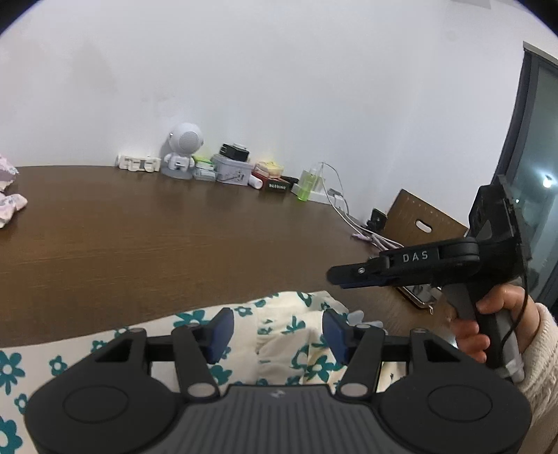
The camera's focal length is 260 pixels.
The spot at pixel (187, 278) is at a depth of 24.7 cm.
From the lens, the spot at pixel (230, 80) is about 56.1 cm away.
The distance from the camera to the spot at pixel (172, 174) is 50.8 cm.
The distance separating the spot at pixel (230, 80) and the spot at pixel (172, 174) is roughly 30.4 cm.
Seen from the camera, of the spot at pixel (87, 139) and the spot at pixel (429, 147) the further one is the spot at pixel (429, 147).
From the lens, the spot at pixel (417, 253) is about 19.2 cm away.
